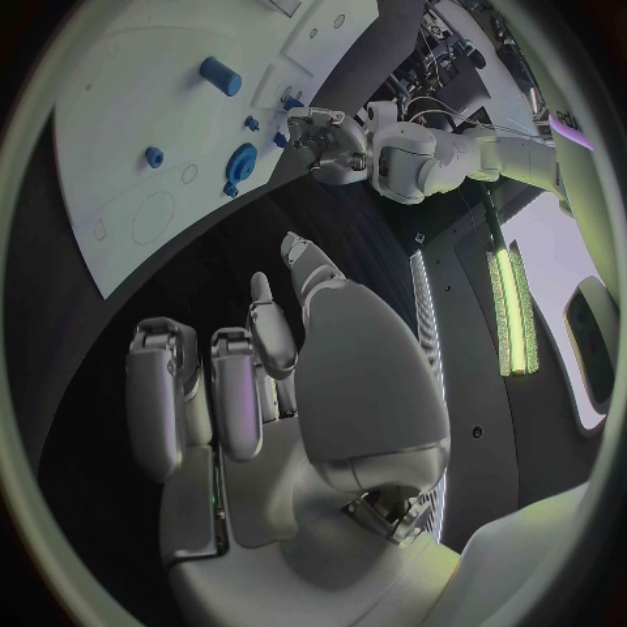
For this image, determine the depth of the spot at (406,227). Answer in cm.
243.0 centimeters

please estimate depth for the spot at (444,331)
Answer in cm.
139.1 centimeters

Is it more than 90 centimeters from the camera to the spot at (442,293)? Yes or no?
yes

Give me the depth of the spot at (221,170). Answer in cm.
21.4 centimeters

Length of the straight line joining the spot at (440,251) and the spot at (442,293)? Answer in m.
0.719 meters

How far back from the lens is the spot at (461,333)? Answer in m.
1.218 meters

